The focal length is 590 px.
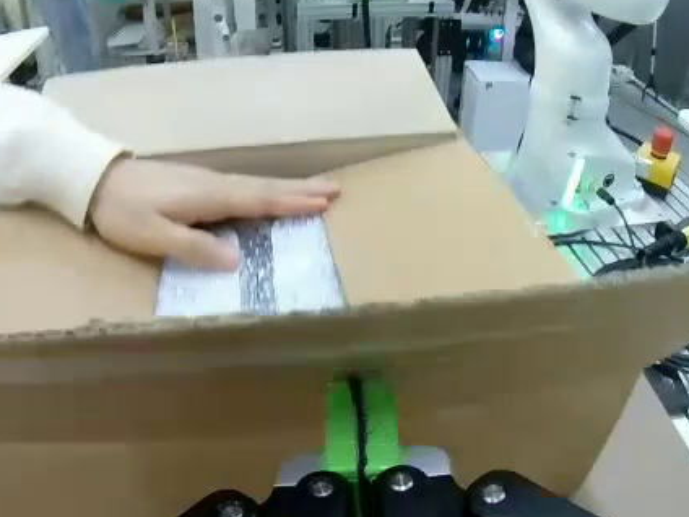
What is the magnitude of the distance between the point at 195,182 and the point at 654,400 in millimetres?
337

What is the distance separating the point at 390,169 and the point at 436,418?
0.748 ft

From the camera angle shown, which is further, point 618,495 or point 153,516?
point 618,495

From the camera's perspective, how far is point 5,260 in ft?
1.029

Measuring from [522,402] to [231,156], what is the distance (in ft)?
0.901

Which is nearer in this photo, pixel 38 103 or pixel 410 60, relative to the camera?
pixel 38 103

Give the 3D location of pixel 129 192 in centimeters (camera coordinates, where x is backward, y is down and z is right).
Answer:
(-32.7, -3.8, -12.5)

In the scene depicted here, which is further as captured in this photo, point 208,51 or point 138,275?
point 208,51

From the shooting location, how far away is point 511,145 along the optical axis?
2.124 meters

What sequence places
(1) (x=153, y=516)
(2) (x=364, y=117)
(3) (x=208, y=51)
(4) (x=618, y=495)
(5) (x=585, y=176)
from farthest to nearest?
(3) (x=208, y=51)
(5) (x=585, y=176)
(2) (x=364, y=117)
(4) (x=618, y=495)
(1) (x=153, y=516)

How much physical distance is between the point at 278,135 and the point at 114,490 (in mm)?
275

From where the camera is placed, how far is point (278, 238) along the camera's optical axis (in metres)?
0.362

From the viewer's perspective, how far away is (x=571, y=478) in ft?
0.962

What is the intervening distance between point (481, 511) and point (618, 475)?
0.277 m

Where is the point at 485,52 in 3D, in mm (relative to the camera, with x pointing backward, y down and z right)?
(-2339, -861, 603)

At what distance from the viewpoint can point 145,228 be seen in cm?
32.3

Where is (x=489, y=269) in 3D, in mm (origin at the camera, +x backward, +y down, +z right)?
(-313, 6, 79)

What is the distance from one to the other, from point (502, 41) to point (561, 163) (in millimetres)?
1681

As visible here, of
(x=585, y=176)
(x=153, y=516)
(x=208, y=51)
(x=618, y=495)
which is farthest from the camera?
(x=208, y=51)

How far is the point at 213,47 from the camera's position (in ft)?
6.610

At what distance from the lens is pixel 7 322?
266mm

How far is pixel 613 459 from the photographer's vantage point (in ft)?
1.071

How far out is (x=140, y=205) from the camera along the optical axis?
1.070 feet
